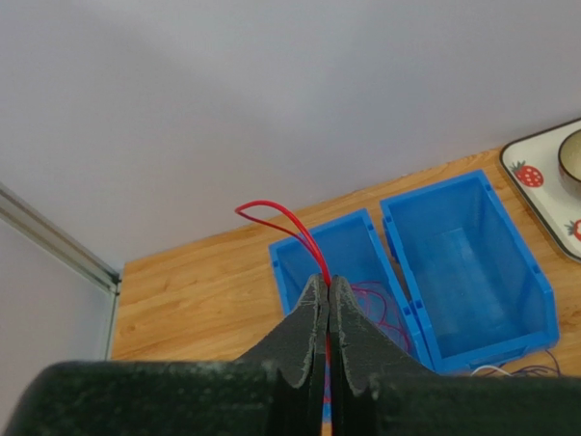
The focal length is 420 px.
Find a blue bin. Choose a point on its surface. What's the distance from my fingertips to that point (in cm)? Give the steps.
Where the fingertips would meet: at (329, 286), depth ≈ 14.9 cm
Blue bin: at (481, 289), depth ≈ 59.9 cm
Ahead = object depth - fingertip depth = 59.9 - 14.9 = 45.0 cm
Right of the fingertips ≈ 21.6 cm
Down from the fingertips ≈ 6.0 cm
Distance = sqrt(ahead^2 + right^2 + down^2) = sqrt(45.0^2 + 21.6^2 + 6.0^2) = 50.3 cm
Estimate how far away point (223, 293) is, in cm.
71.3
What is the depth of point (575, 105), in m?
0.705
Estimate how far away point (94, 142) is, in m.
0.595
